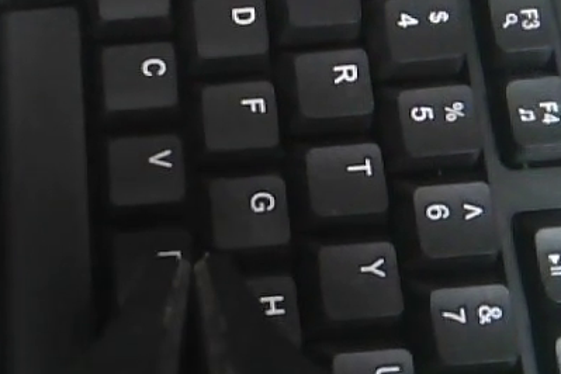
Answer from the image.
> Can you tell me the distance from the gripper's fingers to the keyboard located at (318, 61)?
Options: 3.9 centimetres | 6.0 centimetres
6.0 centimetres
